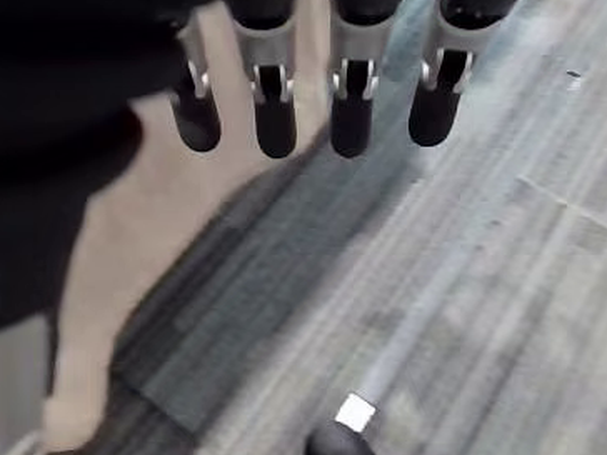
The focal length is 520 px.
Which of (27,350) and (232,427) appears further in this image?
(232,427)

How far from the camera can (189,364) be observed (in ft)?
1.795

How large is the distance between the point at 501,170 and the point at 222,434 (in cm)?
44.3

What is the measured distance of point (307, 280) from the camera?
1.907ft

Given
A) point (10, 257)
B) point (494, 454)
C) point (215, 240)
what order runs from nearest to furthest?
1. point (10, 257)
2. point (494, 454)
3. point (215, 240)

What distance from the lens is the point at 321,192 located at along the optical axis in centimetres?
63.0

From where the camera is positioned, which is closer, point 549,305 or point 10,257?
point 10,257

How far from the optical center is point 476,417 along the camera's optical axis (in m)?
0.506

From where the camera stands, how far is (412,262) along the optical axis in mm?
584

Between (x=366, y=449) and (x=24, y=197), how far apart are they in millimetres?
467

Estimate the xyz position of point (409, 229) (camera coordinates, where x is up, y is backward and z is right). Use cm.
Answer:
(-0.2, -60.3, 12.4)

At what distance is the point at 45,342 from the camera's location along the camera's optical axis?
0.245 ft

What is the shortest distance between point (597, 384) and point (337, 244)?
12.34 inches

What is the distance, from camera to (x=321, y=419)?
1.689 feet

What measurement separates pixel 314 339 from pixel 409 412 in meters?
0.123

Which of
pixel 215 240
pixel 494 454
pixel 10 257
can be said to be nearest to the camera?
pixel 10 257

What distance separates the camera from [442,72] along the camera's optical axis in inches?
5.71

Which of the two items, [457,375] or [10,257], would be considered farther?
[457,375]

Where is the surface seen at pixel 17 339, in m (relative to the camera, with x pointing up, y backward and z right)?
(-0.015, -0.070, -0.037)

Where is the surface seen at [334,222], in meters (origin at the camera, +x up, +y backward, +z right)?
(0.005, -0.612, 0.037)

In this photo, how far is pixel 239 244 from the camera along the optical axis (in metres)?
0.606

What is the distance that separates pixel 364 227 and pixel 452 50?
474 mm

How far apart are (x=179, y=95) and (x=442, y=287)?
45.7 cm
